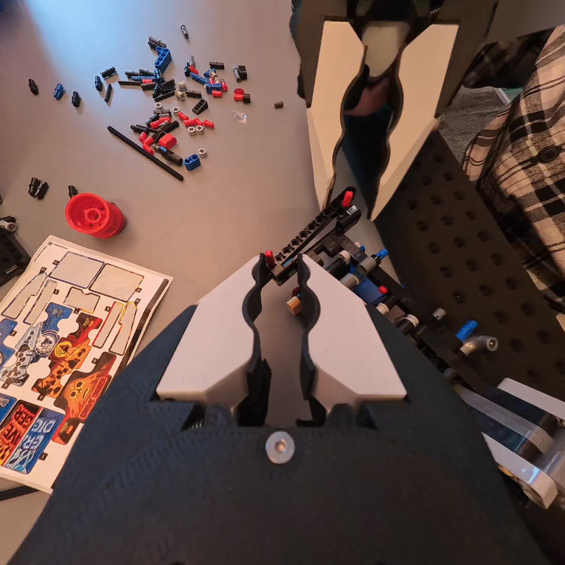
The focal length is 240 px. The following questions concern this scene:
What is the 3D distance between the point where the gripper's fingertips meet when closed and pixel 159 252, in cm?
11.2

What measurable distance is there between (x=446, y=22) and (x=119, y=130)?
27.0 centimetres

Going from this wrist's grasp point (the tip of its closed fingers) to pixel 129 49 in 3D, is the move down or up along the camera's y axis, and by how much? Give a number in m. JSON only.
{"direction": "up", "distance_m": 0.252}

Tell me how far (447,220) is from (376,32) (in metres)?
0.14

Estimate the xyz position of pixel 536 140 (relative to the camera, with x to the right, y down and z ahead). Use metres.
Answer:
(0.203, -0.114, 0.190)

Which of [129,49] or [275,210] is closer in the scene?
[275,210]

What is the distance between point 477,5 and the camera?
4.63 inches

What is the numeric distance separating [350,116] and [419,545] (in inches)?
11.56

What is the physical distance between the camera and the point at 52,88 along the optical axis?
0.804 feet

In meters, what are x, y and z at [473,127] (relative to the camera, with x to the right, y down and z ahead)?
(1.042, -0.846, 1.294)

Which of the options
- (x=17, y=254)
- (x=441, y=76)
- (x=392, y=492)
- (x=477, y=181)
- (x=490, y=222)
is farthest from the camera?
(x=477, y=181)

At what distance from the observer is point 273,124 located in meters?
0.25

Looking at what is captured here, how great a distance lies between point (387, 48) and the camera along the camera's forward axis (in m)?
0.15

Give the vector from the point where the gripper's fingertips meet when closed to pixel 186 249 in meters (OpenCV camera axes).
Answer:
(-0.080, -0.012, 0.047)

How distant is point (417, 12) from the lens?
0.403 ft

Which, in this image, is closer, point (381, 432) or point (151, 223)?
point (381, 432)

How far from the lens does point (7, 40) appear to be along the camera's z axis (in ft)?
0.86

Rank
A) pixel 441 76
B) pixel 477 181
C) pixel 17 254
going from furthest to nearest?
pixel 477 181 → pixel 17 254 → pixel 441 76

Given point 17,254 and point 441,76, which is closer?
point 441,76

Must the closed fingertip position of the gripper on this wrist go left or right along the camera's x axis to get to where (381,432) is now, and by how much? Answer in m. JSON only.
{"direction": "right", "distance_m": 0.023}

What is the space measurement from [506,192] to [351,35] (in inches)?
7.05

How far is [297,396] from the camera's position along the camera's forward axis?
0.17m

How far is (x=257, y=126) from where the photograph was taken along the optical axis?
24.9 centimetres

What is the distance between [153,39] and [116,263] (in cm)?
28.0

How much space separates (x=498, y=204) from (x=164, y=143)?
32.1 centimetres

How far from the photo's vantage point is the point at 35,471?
0.14 m

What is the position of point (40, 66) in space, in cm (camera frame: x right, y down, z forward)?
(-25.9, -23.2, 25.4)
